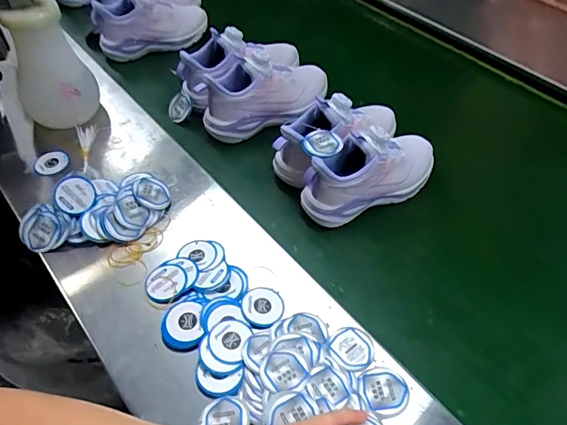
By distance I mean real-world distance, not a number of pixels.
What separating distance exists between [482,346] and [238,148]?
1.413 ft

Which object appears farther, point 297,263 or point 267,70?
point 267,70

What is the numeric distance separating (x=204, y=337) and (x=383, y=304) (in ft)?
0.711

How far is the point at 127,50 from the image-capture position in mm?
760

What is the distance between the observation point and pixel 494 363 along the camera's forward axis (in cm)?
46.8

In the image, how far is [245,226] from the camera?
558 millimetres

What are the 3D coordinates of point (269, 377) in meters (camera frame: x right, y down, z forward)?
(-0.014, 0.162, 0.422)

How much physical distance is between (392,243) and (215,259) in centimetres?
22.7

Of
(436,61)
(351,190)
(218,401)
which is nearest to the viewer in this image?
(218,401)

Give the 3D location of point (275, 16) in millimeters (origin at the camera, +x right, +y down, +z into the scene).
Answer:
(-20, -500, 1156)

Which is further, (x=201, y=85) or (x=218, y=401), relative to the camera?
(x=201, y=85)

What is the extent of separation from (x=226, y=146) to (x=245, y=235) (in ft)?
0.644

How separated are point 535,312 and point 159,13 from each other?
2.335 ft

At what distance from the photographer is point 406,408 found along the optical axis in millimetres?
417

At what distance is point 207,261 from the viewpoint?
1.678 feet

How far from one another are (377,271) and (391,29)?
52.1 centimetres

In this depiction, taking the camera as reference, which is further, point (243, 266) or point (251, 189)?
point (251, 189)

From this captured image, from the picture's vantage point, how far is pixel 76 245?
52.0cm

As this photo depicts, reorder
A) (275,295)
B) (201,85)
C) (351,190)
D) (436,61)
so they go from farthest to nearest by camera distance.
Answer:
1. (436,61)
2. (201,85)
3. (351,190)
4. (275,295)

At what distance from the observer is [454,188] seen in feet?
2.005

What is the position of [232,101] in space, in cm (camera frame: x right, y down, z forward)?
(-7.4, -15.8, 63.6)

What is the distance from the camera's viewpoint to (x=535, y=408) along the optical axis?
44.0 cm

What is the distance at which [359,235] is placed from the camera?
22.90 inches
